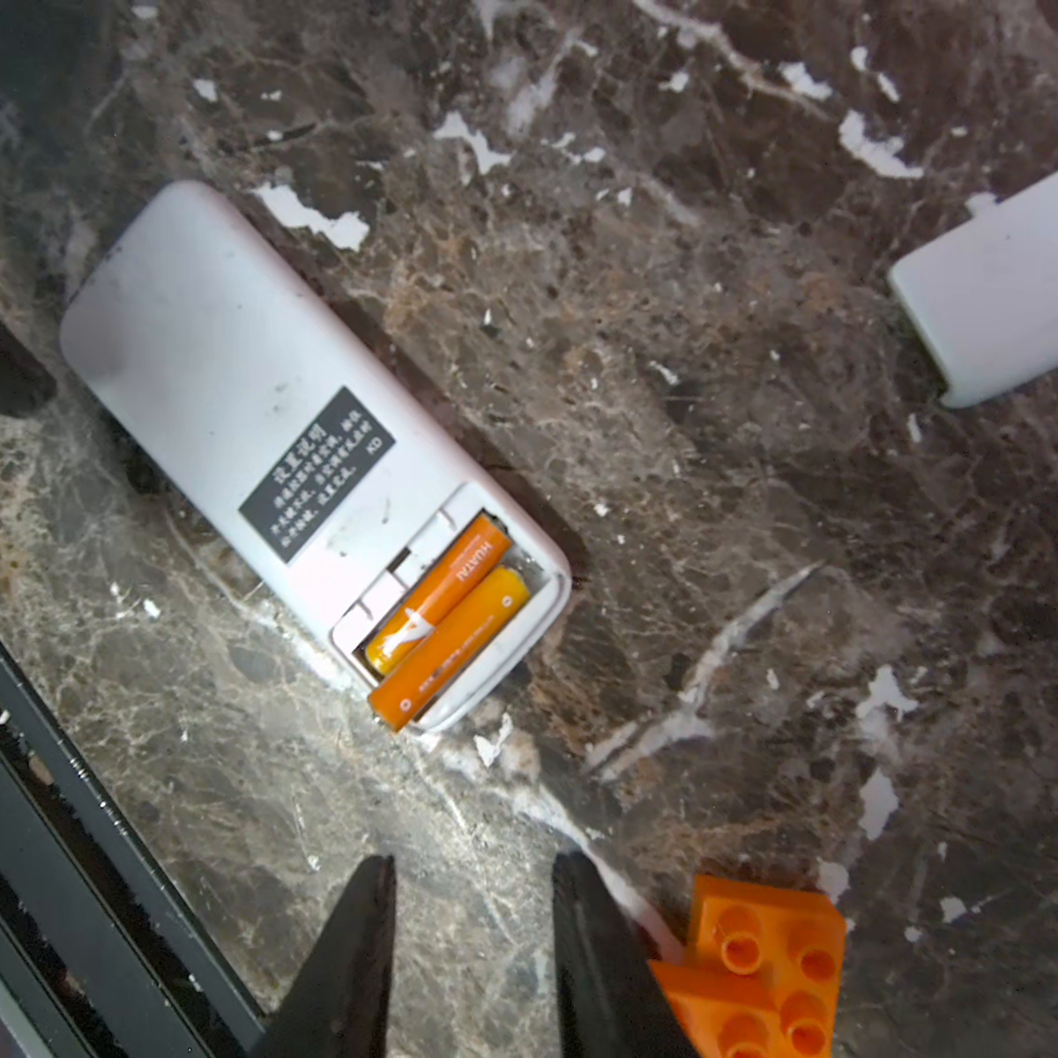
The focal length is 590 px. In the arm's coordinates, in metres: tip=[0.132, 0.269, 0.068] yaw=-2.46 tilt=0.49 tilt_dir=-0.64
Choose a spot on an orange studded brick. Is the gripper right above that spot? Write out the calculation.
Orange studded brick: pixel (765, 971)
Where the gripper would land: (492, 762)
Error right in the picture ≈ 0.062 m
Error up in the picture ≈ -0.039 m
Picture right, in the arm's axes = (cos(yaw), sin(yaw)) = (cos(-2.46), sin(-2.46)) = (-0.777, -0.630)
Picture up, in the arm's axes = (-sin(yaw), cos(yaw)) = (0.630, -0.777)
Move = error right × picture right + error up × picture up = 0.062 × (-0.777, -0.630) + (-0.039) × (0.630, -0.777) = (-0.073, -0.009) m
Goal = tip + move = (0.132, 0.269) + (-0.073, -0.009) = (0.059, 0.260) m
Distance to move = √((-0.073)² + (-0.009)²) = 0.074 m
Lined up (within 0.02 m)? 0.074 ≥ 0.02, so no
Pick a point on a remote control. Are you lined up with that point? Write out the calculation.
Remote control: pixel (226, 367)
Where the gripper would land: (492, 762)
Error right in the picture ≈ -0.059 m
Error up in the picture ≈ 0.091 m
Picture right, in the arm's axes = (cos(yaw), sin(yaw)) = (cos(-2.46), sin(-2.46)) = (-0.777, -0.630)
Picture up, in the arm's axes = (-sin(yaw), cos(yaw)) = (0.630, -0.777)
Move = error right × picture right + error up × picture up = -0.059 × (-0.777, -0.630) + 0.091 × (0.630, -0.777) = (0.103, -0.034) m
Goal = tip + move = (0.132, 0.269) + (0.103, -0.034) = (0.235, 0.235) m
Distance to move = √(0.103² + (-0.034)²) = 0.108 m
Lined up (within 0.02 m)? 0.108 ≥ 0.02, so no
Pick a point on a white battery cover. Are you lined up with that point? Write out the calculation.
White battery cover: pixel (1032, 279)
Where the gripper would land: (492, 762)
Error right in the picture ≈ 0.119 m
Error up in the picture ≈ 0.106 m
Picture right, in the arm's axes = (cos(yaw), sin(yaw)) = (cos(-2.46), sin(-2.46)) = (-0.777, -0.630)
Picture up, in the arm's axes = (-sin(yaw), cos(yaw)) = (0.630, -0.777)
Move = error right × picture right + error up × picture up = 0.119 × (-0.777, -0.630) + 0.106 × (0.630, -0.777) = (-0.026, -0.157) m
Goal = tip + move = (0.132, 0.269) + (-0.026, -0.157) = (0.106, 0.112) m
Distance to move = √((-0.026)² + (-0.157)²) = 0.159 m
Lined up (within 0.02 m)? 0.159 ≥ 0.02, so no
